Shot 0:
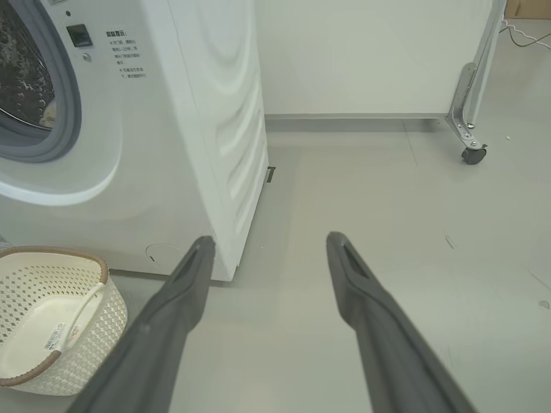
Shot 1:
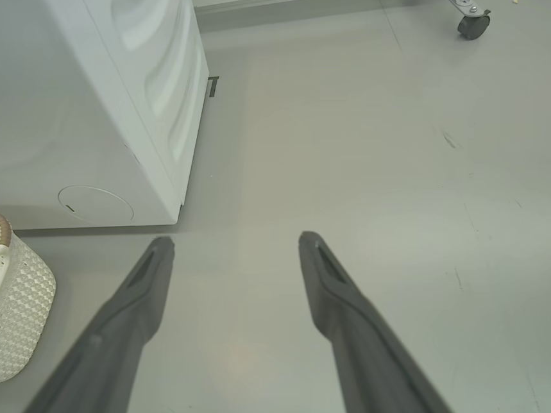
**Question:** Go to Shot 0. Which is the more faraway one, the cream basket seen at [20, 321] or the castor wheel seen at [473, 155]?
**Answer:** castor wheel

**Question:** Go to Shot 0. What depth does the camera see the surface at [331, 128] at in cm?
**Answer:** 102.6

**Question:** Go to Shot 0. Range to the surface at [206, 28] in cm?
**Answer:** 38.2

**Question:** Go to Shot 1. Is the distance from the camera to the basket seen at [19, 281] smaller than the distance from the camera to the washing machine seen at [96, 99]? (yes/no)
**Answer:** No.

